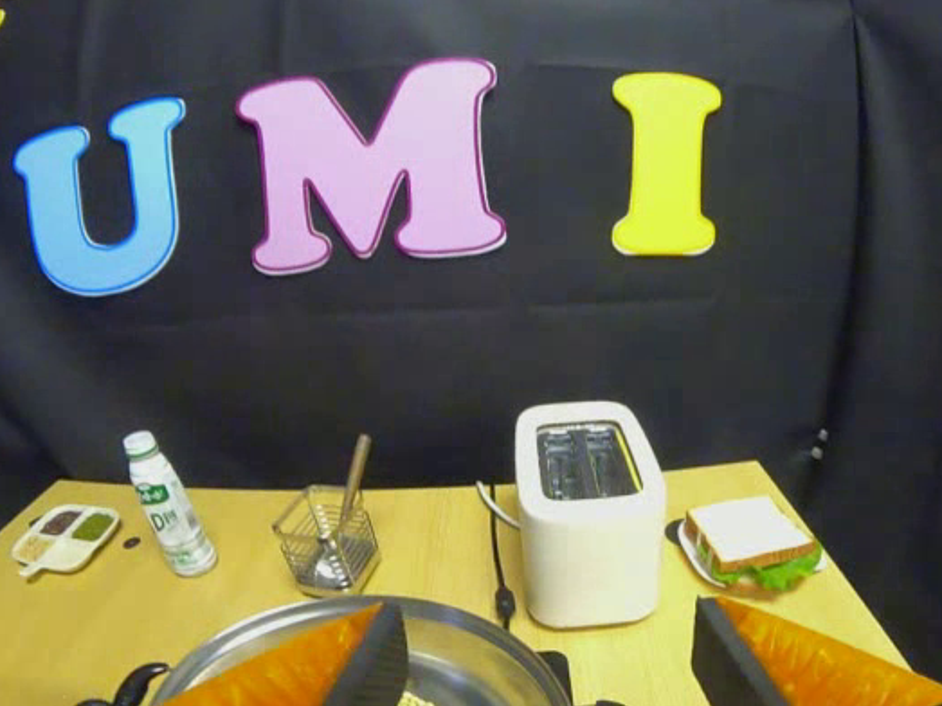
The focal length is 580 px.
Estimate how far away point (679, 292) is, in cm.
87.9
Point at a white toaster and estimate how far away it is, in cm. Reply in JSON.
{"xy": [589, 483], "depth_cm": 49.4}
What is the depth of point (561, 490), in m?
0.487
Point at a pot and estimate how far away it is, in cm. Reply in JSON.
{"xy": [478, 672], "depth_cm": 34.3}
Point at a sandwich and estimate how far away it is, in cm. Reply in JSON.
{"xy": [750, 546], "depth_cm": 51.9}
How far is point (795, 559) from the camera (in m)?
0.504
